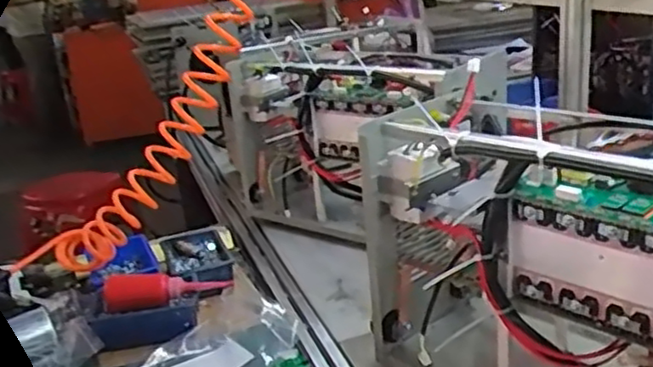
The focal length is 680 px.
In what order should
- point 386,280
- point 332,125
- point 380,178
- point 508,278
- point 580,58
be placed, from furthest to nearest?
point 580,58, point 332,125, point 386,280, point 380,178, point 508,278

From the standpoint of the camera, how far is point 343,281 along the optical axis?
107.5 centimetres

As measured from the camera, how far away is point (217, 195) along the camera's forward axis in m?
1.521

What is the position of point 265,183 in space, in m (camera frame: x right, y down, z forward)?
(-0.126, -0.001, 1.402)

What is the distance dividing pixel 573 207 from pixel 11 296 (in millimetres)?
894

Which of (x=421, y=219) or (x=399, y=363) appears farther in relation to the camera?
(x=399, y=363)

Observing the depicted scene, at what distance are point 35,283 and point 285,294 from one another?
1.407 feet

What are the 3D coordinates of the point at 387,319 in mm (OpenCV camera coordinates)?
(75, 168, 839)

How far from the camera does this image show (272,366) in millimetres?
830

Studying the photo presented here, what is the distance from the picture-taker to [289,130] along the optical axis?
1269mm

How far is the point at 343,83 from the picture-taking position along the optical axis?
117.9 cm

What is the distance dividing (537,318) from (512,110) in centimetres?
25.9

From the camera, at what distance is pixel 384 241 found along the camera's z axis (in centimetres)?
81.3

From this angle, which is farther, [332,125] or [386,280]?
[332,125]

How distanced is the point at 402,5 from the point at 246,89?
127.6cm

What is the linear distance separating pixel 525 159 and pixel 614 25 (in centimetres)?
134.1

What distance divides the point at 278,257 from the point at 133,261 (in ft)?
0.835

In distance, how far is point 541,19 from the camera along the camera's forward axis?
200.9 cm

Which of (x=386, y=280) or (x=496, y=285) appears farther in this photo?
(x=386, y=280)

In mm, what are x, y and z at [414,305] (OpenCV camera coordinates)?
(111, 153, 850)

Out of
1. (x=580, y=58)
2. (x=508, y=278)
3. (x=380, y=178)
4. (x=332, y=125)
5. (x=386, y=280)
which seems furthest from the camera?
(x=580, y=58)

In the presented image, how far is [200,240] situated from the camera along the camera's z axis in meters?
1.144

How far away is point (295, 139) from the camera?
1285 millimetres
